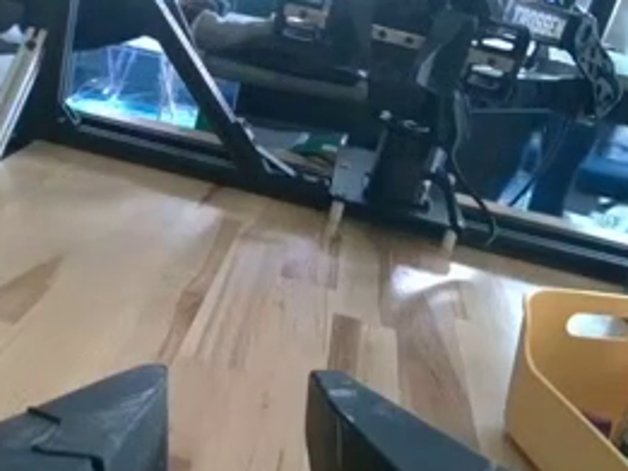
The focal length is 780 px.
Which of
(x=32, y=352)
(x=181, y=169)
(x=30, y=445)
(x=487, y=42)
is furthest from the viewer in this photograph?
(x=181, y=169)

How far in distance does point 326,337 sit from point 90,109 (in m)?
0.40

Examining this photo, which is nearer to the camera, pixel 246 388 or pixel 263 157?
pixel 246 388

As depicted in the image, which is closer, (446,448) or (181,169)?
(446,448)

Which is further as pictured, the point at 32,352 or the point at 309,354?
the point at 309,354

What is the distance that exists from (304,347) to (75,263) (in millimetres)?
167

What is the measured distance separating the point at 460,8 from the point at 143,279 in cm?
31.3

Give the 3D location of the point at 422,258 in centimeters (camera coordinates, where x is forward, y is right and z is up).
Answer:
(70.5, 9.0, -2.0)

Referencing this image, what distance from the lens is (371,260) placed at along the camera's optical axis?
26.33 inches

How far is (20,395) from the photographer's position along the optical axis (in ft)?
1.23

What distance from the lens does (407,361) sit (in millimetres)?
523

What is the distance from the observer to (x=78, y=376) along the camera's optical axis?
40.4 centimetres

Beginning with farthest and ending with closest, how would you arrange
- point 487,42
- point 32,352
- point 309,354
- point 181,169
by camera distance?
point 181,169, point 487,42, point 309,354, point 32,352

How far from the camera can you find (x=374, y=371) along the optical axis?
50.0 centimetres

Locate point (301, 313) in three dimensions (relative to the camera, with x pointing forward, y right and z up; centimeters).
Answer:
(54.6, -1.0, -5.4)

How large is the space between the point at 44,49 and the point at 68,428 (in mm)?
721

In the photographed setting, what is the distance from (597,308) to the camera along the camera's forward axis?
1.588 ft

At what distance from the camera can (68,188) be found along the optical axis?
650 mm

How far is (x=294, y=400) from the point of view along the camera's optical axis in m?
0.44

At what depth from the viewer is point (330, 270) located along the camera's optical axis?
631mm

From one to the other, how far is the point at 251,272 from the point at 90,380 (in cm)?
20.4

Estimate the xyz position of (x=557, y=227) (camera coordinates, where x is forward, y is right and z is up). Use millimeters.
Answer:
(822, 232, 7)

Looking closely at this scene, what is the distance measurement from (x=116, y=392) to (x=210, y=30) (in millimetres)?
691
